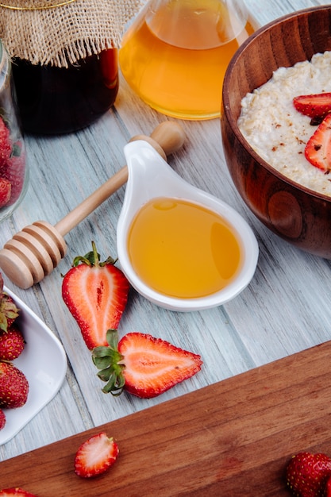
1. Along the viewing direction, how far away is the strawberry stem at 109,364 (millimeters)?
Somewhere near 580 millimeters.
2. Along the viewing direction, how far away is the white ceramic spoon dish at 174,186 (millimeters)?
Somewhere near 643 millimeters.
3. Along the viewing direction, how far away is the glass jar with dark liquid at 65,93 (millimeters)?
Somewhere near 658 millimeters.
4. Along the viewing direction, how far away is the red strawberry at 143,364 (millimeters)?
Somewhere near 588 millimeters.
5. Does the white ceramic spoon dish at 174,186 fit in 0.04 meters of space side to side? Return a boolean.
False
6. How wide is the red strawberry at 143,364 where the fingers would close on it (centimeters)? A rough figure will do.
Looks like 3 centimeters.
